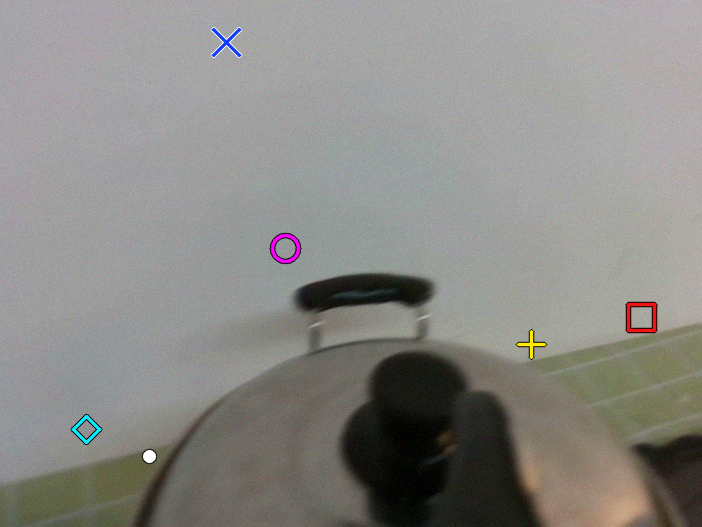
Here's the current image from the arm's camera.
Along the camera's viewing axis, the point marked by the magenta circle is 448 millimetres out.
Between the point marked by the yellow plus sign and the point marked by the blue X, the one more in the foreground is the point marked by the blue X.
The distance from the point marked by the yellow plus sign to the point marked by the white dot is 333 millimetres.
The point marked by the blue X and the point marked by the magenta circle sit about 142 millimetres from each other.
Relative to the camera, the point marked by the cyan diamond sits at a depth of 499 millimetres.
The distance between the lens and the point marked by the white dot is 528 millimetres.
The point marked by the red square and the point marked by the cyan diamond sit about 478 millimetres from each other.
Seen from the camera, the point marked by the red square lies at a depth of 602 millimetres.
